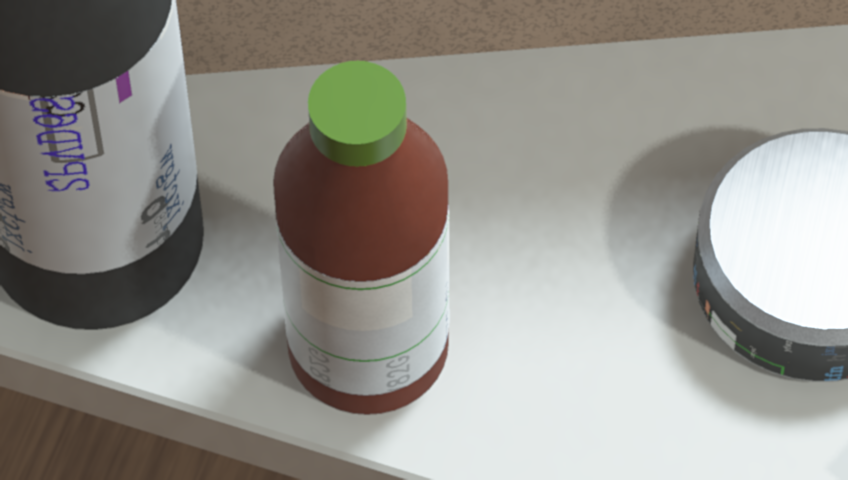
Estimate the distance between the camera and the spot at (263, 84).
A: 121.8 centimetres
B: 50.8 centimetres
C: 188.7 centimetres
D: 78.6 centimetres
A
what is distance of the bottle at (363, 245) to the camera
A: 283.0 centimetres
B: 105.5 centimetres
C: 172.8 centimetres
B
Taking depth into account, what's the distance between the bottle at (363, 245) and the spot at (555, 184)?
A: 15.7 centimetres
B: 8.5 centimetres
A
